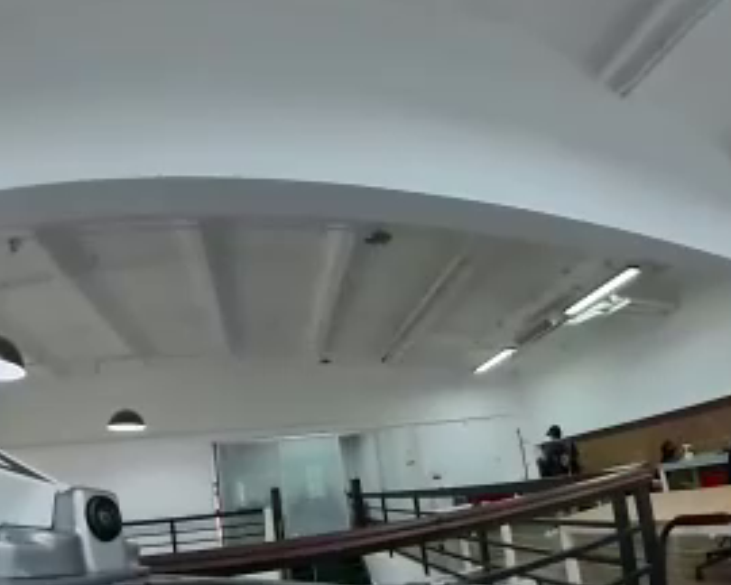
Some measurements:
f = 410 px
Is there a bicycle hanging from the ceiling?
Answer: No, there is no bicycle hanging from the ceiling.
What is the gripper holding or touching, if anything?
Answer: No gripper fingers can be seen holding or touching anything.
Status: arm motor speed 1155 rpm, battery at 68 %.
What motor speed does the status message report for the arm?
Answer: 1155 rpm
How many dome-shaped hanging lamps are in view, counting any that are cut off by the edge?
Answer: Two lamps
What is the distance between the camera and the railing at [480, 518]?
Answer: It's about 1.06 m away.
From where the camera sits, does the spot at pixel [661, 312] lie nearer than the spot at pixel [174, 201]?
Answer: No
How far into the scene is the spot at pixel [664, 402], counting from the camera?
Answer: About 4.24 m.
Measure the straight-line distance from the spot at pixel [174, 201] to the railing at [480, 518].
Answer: Around 1.42 m.
